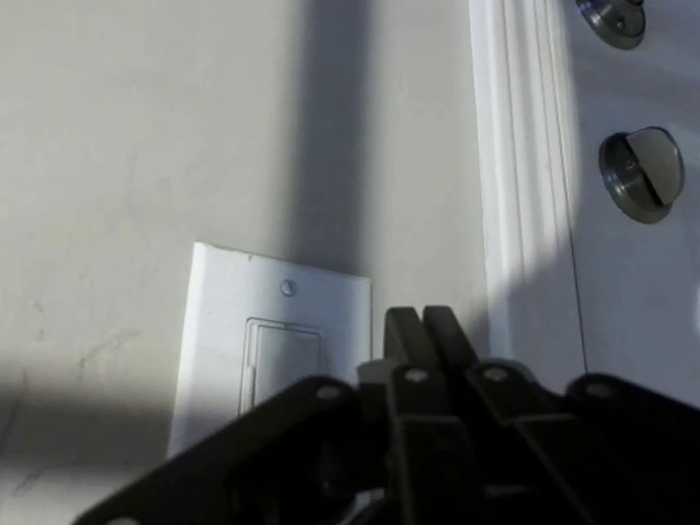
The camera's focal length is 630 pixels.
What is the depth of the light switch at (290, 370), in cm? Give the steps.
Physical span ≈ 3.5 cm
Edge pixels: (244, 365), (327, 374)
Span in the image = √((327 − 244)² + (374 − 365)²) = 83 px
Distance from the camera = focal length × physical span / span in the image = 630 × 3.5 / 83 = 26.6 cm
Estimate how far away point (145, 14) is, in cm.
27.7
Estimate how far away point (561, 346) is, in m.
0.322
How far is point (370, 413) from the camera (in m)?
0.124
